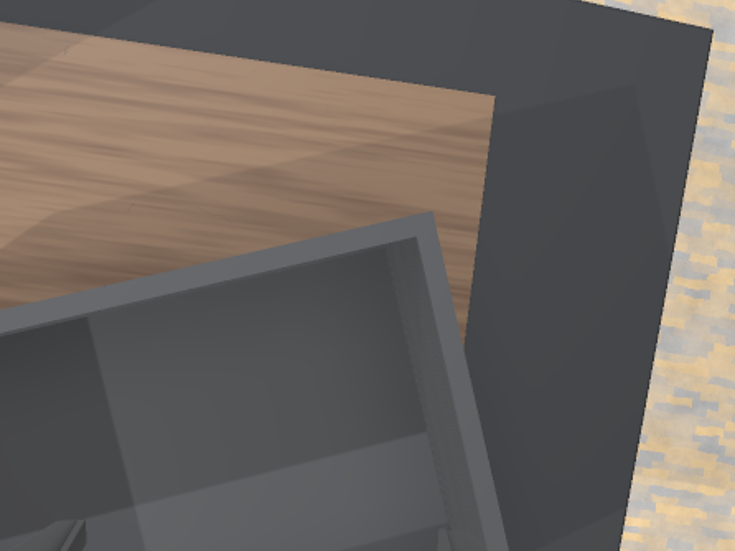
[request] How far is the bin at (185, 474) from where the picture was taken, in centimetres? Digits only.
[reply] 31.1
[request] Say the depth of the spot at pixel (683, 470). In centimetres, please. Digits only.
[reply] 131.8
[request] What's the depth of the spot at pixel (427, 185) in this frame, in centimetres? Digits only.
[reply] 33.0
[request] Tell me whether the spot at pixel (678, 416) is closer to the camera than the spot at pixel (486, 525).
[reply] No.
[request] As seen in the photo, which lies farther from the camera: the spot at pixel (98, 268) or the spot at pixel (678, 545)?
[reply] spot at pixel (678, 545)
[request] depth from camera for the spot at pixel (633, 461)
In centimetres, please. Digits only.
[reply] 34.1
